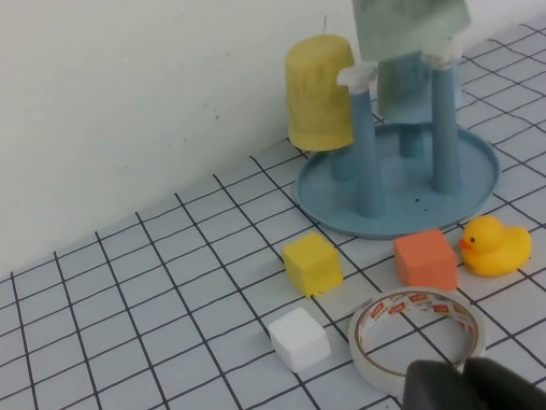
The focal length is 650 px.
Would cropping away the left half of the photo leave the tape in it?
yes
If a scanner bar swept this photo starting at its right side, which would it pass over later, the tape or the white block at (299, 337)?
the white block
